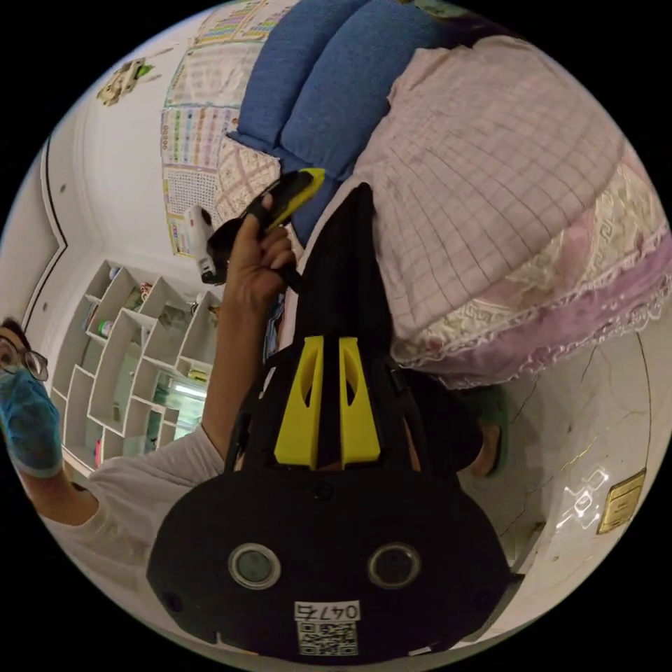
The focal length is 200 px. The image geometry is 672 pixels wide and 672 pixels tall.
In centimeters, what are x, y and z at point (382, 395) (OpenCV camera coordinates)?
(1.8, 2.2, 8.1)

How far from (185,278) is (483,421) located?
8.831ft

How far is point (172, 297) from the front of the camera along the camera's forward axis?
1957 millimetres

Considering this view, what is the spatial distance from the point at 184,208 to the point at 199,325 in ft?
4.089

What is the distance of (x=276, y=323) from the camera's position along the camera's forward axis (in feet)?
3.840

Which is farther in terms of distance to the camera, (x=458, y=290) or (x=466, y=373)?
(x=466, y=373)

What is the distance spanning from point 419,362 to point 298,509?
228 millimetres

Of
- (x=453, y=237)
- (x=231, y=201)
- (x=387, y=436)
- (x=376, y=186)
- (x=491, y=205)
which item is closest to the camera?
(x=387, y=436)

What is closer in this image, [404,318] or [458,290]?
[458,290]

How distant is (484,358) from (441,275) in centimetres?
11.8

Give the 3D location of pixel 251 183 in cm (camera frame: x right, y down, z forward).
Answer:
(-40.8, -73.5, 68.2)

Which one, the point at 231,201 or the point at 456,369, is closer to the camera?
the point at 456,369

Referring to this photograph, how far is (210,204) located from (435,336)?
1.841 meters

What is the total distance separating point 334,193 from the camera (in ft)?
2.306

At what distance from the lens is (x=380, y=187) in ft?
0.964

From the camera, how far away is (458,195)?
13.7cm

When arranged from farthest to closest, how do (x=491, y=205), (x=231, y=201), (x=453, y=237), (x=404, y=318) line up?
(x=231, y=201), (x=404, y=318), (x=453, y=237), (x=491, y=205)

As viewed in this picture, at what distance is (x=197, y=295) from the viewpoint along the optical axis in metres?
1.821

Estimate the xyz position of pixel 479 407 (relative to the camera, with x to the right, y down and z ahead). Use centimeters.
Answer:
(48.3, 22.1, 56.2)

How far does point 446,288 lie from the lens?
0.158m

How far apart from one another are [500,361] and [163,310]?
3.186m

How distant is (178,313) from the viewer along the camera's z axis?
2.208 m

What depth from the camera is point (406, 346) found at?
0.234m
